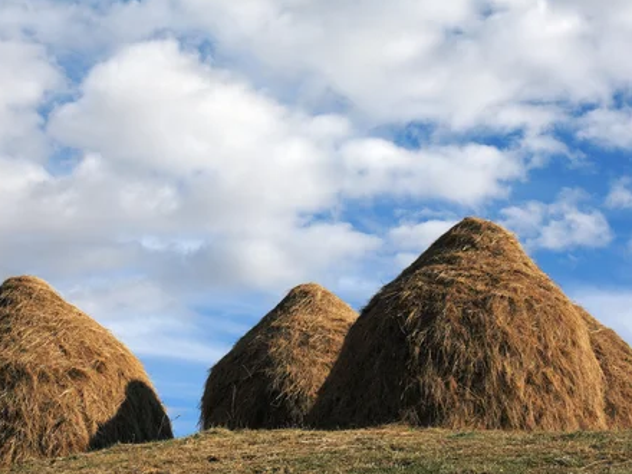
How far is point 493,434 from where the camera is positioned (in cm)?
1483

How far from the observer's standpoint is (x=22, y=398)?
58.4 feet

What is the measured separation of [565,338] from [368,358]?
373 centimetres

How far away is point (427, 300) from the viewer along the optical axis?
1755cm

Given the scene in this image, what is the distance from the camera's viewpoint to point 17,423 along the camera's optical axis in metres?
17.6

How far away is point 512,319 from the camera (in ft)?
56.5

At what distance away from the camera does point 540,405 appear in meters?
16.7

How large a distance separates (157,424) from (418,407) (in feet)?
23.1

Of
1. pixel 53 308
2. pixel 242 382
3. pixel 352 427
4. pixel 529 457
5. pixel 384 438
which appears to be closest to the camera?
pixel 529 457

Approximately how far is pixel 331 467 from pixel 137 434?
331 inches

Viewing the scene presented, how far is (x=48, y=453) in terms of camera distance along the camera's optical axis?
690 inches

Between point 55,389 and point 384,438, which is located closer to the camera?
point 384,438

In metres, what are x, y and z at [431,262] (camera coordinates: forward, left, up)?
(18.93, -2.35, -0.51)

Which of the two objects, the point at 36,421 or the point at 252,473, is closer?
the point at 252,473

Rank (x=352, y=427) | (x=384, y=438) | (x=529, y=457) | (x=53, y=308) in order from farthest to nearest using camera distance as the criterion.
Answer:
(x=53, y=308), (x=352, y=427), (x=384, y=438), (x=529, y=457)

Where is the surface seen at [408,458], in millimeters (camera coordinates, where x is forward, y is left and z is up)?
(12465, -1237, -2969)

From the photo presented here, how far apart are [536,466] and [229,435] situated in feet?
20.7

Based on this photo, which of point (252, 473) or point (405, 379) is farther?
point (405, 379)

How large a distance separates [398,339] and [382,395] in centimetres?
107

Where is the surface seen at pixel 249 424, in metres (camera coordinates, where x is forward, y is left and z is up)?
(23.38, 1.69, -4.73)

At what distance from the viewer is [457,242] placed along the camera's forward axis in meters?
19.2

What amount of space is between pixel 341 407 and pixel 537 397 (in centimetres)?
360

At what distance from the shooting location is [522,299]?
57.7 ft
